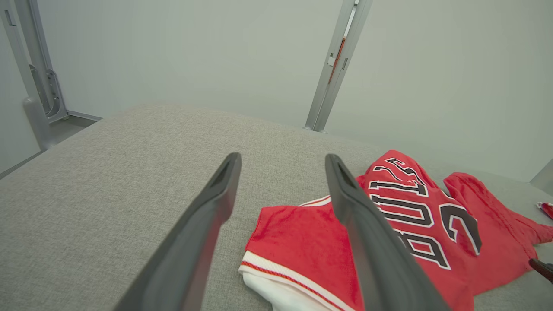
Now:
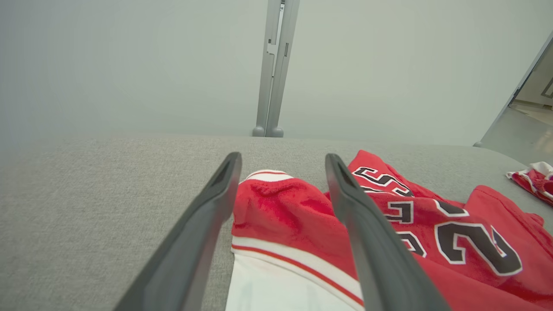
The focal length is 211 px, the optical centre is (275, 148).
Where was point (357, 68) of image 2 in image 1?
[408, 87]
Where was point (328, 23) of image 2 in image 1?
[387, 44]
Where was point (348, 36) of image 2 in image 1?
[404, 57]
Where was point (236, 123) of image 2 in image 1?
[288, 120]
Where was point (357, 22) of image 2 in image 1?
[415, 47]
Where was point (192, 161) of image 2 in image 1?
[264, 134]
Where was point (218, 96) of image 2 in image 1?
[278, 94]
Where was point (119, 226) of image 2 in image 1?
[221, 160]
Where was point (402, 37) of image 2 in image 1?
[457, 65]
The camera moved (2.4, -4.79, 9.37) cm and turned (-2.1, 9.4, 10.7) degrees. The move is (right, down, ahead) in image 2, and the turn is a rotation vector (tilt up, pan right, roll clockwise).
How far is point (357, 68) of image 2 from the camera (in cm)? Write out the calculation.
In image 1: (408, 87)
Lens distortion: small
Corrected for the turn = (408, 87) rotated by (2.1, -9.4, -10.7) degrees = (352, 65)
Disparity in x = 352 - 357 = -5 px, too small to triangulate
Estimated depth ≈ 64.2 cm
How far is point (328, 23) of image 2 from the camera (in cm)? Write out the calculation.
In image 1: (387, 44)
Lens distortion: small
Corrected for the turn = (387, 44) rotated by (2.1, -9.4, -10.7) degrees = (327, 26)
Disparity in y = 26 - 23 = 3 px, too small to triangulate
Estimated depth ≈ 56.6 cm
